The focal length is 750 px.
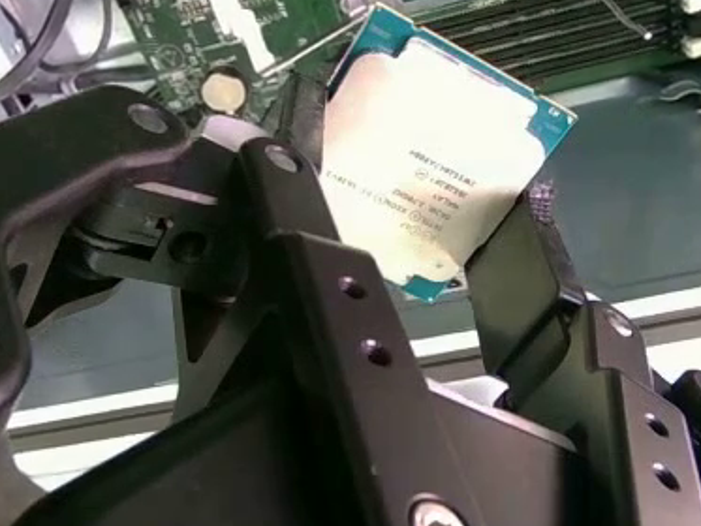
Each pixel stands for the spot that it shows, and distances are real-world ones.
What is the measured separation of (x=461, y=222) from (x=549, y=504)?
2.98 inches

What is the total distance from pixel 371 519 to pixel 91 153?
0.186 ft

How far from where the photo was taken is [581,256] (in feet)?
0.803

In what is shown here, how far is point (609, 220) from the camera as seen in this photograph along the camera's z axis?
0.255 metres

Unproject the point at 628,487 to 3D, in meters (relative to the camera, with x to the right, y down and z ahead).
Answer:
(0.030, 0.024, 0.081)

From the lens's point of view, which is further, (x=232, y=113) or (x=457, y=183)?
(x=232, y=113)

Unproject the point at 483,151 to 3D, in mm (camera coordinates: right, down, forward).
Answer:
(26, -22, 142)

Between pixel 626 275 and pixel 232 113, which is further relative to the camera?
pixel 232 113

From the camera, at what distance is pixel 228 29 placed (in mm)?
260

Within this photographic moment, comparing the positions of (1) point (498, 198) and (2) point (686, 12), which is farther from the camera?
(2) point (686, 12)

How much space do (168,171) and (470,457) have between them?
56mm

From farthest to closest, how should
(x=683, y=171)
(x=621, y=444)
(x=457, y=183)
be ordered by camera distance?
(x=683, y=171) → (x=457, y=183) → (x=621, y=444)

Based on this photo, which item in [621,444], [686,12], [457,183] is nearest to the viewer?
[621,444]

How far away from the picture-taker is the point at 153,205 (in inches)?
4.05

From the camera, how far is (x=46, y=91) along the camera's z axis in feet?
1.141

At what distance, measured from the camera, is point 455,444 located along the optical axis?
0.265ft

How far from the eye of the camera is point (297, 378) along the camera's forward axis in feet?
0.258

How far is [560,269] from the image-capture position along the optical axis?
13.0 centimetres

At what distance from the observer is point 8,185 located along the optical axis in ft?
0.269

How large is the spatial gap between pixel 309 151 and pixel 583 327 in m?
0.052

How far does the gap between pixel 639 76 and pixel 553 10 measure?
52 mm

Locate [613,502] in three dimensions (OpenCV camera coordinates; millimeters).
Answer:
(28, 25, 80)

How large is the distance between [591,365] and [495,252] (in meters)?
0.044
